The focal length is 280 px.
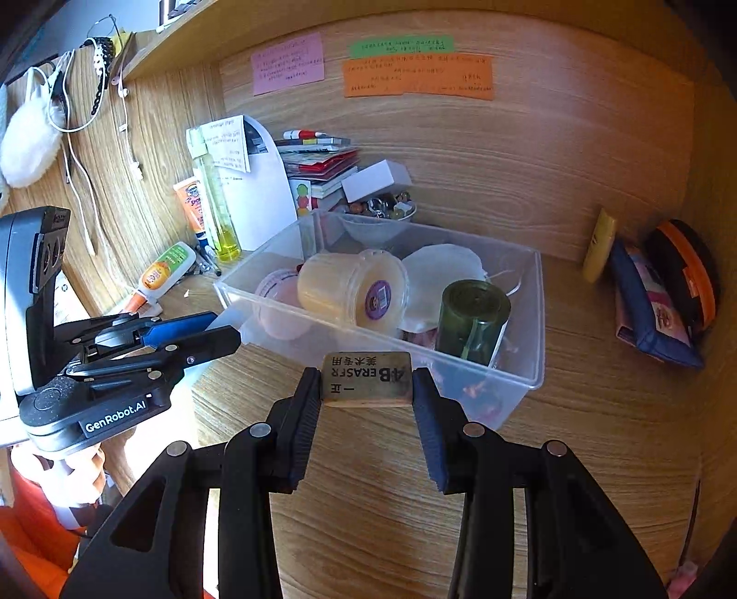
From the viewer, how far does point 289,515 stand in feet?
0.487

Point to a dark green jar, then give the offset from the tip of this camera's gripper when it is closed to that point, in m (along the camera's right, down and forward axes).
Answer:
(472, 316), offset (0.055, -0.031, 0.011)

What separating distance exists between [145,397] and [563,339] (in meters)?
0.333

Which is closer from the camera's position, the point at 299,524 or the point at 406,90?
the point at 299,524

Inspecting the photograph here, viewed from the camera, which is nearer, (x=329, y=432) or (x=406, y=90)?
(x=329, y=432)

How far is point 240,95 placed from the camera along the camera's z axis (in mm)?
379

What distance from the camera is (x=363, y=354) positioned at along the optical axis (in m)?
0.126

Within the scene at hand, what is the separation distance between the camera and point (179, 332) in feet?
0.529

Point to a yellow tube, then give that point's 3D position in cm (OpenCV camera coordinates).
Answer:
[599, 244], at (29.9, -7.8, 26.4)

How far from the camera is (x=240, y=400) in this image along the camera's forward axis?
22.3 centimetres

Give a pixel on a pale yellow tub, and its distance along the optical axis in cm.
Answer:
[350,290], 17.8 cm

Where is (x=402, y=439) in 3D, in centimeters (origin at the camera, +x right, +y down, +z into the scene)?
(2.8, 9.6, 19.0)

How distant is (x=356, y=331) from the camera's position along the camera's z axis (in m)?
0.174

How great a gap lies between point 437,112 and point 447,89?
0.037m

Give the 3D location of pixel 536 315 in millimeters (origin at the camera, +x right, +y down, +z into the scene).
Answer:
(122, 6, 176)

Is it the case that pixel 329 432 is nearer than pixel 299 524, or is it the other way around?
pixel 299 524

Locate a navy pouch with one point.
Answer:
[654,304]

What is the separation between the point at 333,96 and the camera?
0.340 metres

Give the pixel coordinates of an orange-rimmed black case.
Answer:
(691,272)

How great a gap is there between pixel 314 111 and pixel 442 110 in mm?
198

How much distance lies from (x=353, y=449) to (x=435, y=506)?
7.2 cm

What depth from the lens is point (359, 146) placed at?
38.1 centimetres
